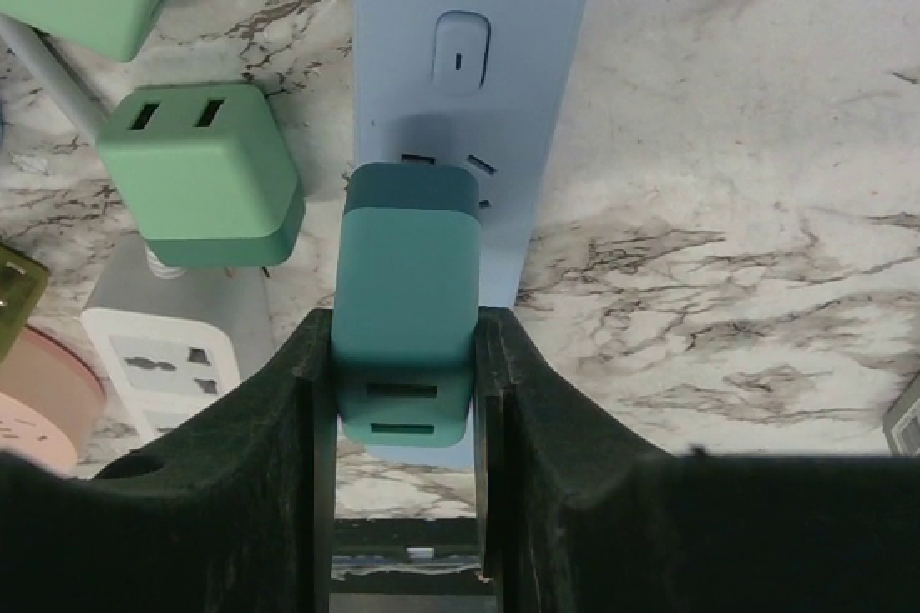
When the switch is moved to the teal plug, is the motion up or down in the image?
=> down
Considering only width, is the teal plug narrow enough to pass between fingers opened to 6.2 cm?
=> Yes.
